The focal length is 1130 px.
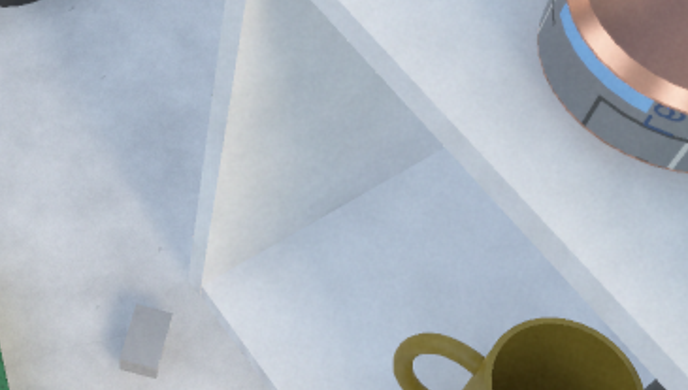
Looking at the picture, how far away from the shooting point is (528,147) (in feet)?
1.18

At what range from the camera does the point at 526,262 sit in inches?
26.72

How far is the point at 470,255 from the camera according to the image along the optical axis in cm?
67.4

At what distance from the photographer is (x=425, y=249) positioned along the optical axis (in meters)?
0.67

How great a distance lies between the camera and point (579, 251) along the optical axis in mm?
344

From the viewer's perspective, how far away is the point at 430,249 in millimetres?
672

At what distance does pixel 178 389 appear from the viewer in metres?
0.61

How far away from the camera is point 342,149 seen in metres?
0.61
